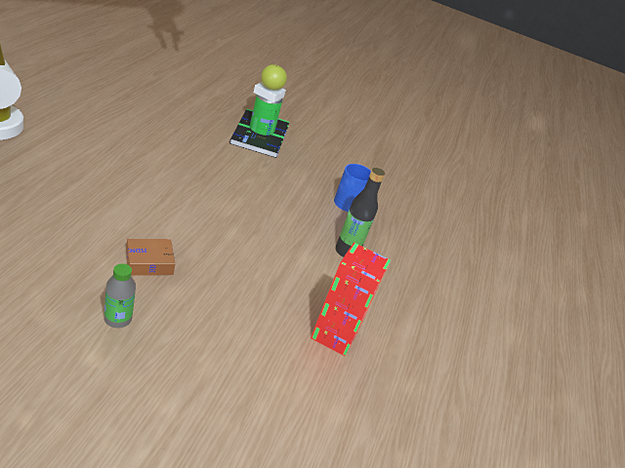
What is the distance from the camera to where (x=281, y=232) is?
1.440 meters

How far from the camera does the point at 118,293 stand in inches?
41.26

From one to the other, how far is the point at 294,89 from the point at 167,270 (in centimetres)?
103.5

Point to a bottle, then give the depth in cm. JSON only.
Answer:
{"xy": [360, 214], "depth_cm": 135.0}

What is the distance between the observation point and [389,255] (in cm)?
148.0

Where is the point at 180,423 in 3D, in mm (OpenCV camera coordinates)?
(-215, 308, 986)

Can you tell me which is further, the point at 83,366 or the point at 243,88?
the point at 243,88

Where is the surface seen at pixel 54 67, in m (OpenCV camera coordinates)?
(-0.746, -0.481, 1.754)

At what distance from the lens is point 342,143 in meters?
1.854

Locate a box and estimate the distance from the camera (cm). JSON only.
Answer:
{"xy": [150, 256], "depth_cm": 121.8}

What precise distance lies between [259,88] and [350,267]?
776 mm

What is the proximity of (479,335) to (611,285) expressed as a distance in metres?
0.538

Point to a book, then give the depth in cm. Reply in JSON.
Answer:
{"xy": [258, 140], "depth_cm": 170.5}

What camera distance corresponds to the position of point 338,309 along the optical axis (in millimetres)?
1136

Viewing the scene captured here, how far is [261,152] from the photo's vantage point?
5.544ft

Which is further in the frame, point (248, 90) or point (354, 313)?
point (248, 90)

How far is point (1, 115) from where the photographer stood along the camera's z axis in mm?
1419

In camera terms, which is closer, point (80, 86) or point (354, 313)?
point (354, 313)

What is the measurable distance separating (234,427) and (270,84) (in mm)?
957

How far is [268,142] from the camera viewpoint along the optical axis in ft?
5.612
